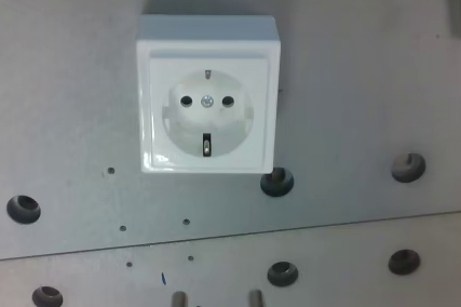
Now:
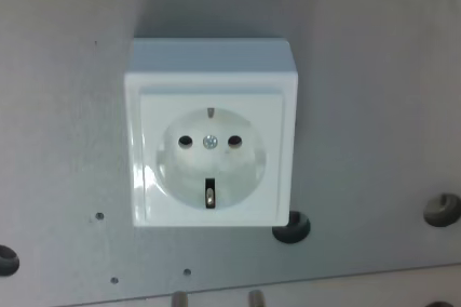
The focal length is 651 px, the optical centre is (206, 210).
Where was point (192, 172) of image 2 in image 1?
[192, 127]
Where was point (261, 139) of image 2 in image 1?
[250, 98]
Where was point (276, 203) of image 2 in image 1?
[263, 152]
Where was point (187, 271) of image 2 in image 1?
[186, 221]
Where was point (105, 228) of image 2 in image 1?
[115, 181]
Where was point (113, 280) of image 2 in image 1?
[122, 228]
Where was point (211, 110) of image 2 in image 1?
[208, 72]
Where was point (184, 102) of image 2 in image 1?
[185, 64]
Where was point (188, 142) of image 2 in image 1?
[188, 101]
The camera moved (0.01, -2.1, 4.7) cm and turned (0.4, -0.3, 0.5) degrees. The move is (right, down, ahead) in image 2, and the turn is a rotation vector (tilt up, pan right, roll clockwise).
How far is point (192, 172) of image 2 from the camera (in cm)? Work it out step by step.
Match in image 1: (192, 127)
Lens distortion: small
Corrected for the turn = (192, 127) rotated by (-0.4, 0.3, -0.5) degrees = (195, 132)
Disparity in y = 132 − 172 = -40 px
Pixels from centre = 132 − 210 = -78 px
Depth = (focal length × move down − pixels from centre × move ahead) / disparity = (651 × (-2.1) − (-78) × 4.7) / (-40) = (-1367.1 − (-366.6)) / (-40) = -1000.5 / (-40) = 25.0 cm
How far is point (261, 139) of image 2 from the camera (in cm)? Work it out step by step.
Match in image 1: (250, 98)
Lens distortion: small
Corrected for the turn = (250, 98) rotated by (-0.4, 0.3, -0.5) degrees = (252, 102)
Disparity in y = 102 − 139 = -37 px
Pixels from centre = 102 − 210 = -108 px
Depth = (focal length × move down − pixels from centre × move ahead) / disparity = (651 × (-2.1) − (-108) × 4.7) / (-37) = (-1367.1 − (-507.6)) / (-37) = -859.5 / (-37) = 23.2 cm
